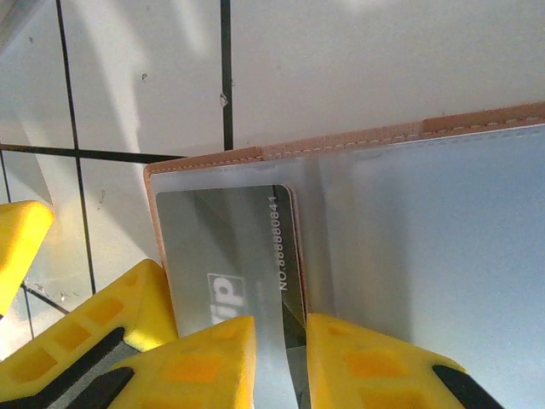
1. The spot at pixel (524, 371) is it farther from camera than the spot at pixel (167, 147)?
A. No
B. Yes
A
2. Distance from the open holder seen at (409, 221) to the spot at pixel (524, 371)?
A. 0.3 in
B. 0.8 in
C. 0.5 in
D. 1.5 in
D
3. Looking at this photo, what's the depth of the open holder seen at (409, 221)?
A. 2.9 in
B. 1.5 in
A
4. Distance of the spot at pixel (461, 246) relative to the spot at pixel (529, 152)?
0.8 in
5. What's the distance to the spot at pixel (461, 246) from the camera position?
A. 2.7 in
B. 1.5 in
A
6. Which one is more distant from the lens: the spot at pixel (478, 76) or the spot at pixel (312, 138)?
A. the spot at pixel (478, 76)
B. the spot at pixel (312, 138)
B
